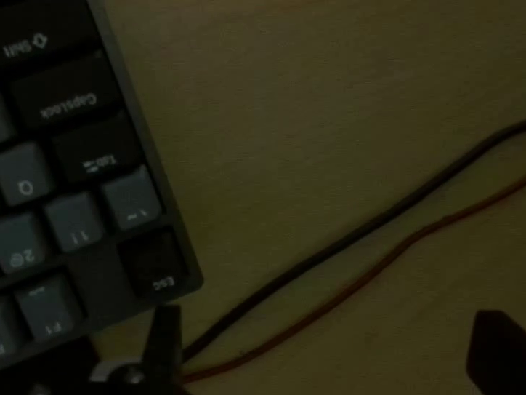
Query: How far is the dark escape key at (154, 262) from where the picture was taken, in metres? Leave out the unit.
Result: 0.19
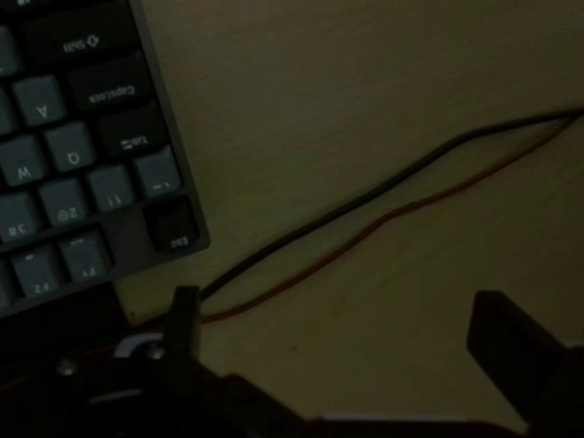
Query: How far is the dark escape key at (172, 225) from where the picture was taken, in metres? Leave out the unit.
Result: 0.21
